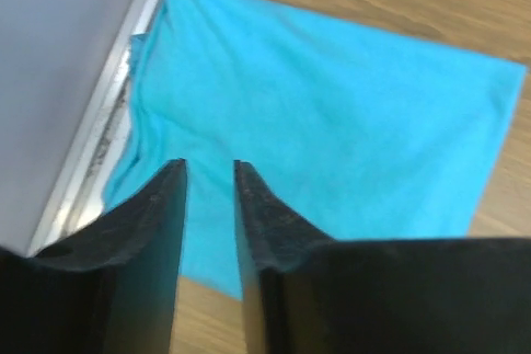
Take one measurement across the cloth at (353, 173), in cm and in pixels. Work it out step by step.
True size ≈ 24.5 cm
Endpoints: (130, 109), (475, 209)
Size in the image = √((475 - 130)² + (209 - 109)²) = 359 px
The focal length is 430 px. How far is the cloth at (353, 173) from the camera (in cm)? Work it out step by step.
Distance = focal length × true size / size in the image = 430 × 24.5 / 359 = 29.3 cm
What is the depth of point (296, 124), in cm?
30.6
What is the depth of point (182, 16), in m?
0.30
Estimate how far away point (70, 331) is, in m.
0.03
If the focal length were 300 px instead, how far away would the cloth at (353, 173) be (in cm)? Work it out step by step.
Distance = focal length × true size / size in the image = 300 × 24.5 / 359 = 20.5 cm
